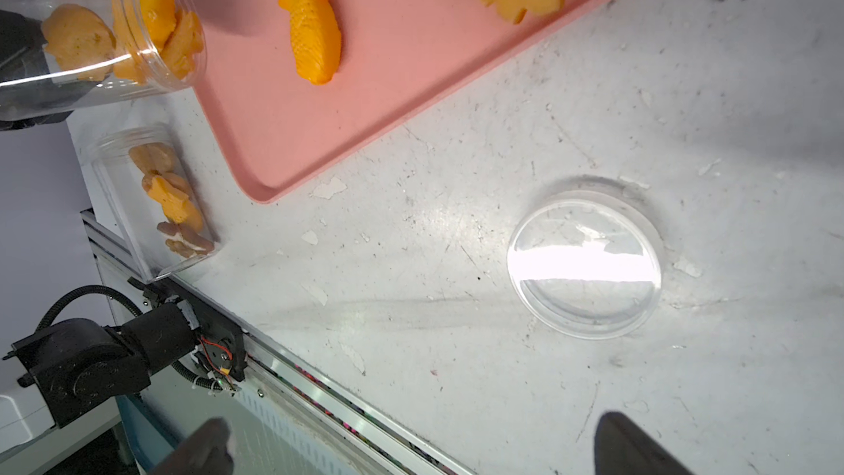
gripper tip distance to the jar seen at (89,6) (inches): 10
